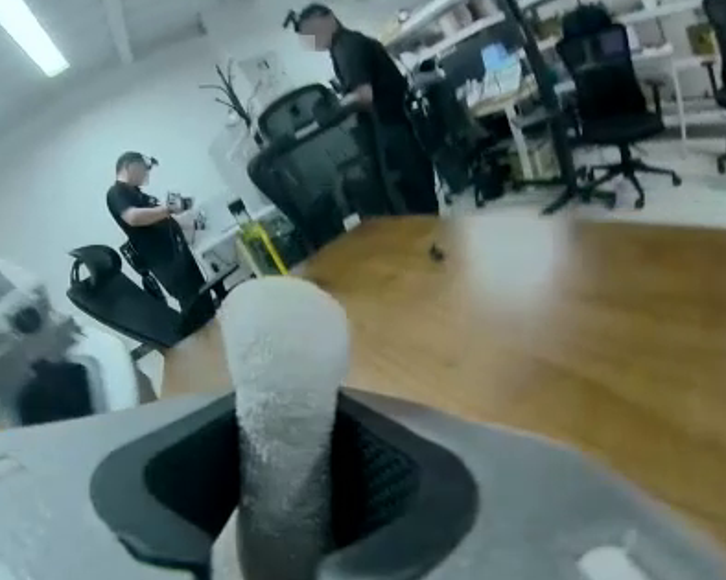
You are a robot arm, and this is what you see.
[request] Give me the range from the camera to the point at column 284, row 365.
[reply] 2.8 in
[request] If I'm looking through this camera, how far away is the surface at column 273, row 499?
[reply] 3.2 in
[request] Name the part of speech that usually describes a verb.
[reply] An adverb
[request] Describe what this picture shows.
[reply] A tilted view of an office-like room shows two people in dark clothes standing near black office chairs, with a wooden tabletop and a pale, rounded gripper part in the foreground.
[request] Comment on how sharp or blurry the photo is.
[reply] The photo is soft overall, with heavily blurred patches such as the pale smudge over the wooden tabletop.
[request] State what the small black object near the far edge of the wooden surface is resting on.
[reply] It is resting on the wooden tabletop.
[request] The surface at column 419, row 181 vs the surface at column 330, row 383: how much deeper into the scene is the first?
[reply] 44.6 in
